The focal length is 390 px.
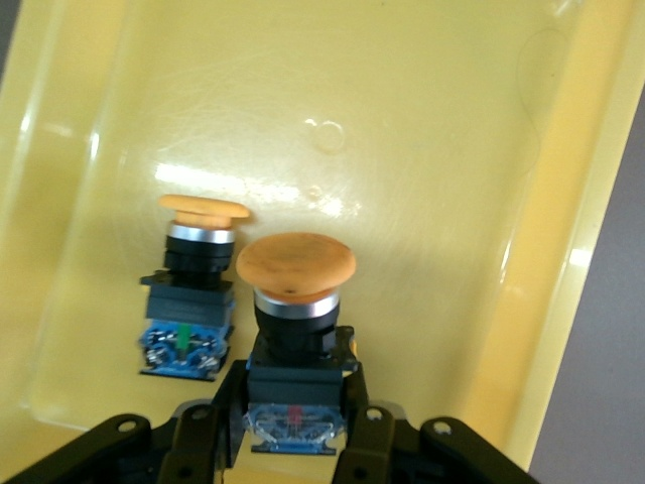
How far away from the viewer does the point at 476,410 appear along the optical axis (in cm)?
20.4

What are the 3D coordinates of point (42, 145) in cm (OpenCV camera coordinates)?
(-12.2, -4.2, 16.7)

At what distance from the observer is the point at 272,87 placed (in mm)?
190

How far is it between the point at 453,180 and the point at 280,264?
11.5 centimetres

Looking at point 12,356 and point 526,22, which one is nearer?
point 12,356

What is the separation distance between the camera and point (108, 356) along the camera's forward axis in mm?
189

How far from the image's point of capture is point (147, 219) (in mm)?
188

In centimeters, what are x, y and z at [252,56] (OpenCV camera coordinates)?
(-3.5, -9.1, 18.8)

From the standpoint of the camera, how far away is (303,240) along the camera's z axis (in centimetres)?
14.6

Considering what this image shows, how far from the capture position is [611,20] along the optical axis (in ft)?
0.624

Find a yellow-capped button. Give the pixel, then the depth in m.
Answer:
(295, 297), 0.128 m

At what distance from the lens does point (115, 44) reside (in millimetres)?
179

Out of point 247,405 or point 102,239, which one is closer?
point 247,405

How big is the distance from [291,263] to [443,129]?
11.9 centimetres

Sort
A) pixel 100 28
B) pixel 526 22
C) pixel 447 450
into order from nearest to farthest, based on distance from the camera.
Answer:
1. pixel 447 450
2. pixel 100 28
3. pixel 526 22

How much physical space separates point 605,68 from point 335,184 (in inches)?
5.63

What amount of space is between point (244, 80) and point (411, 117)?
3.35 inches

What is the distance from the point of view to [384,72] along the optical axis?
19.5cm
